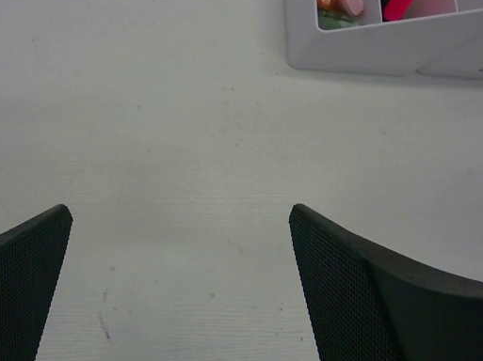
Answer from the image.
Please tell me the depth of the white organiser box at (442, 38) as seen from the camera. (in m)
Approximately 0.324 meters.
distance left right from fingers to the white organiser box, in m?
Right 0.229 meters.
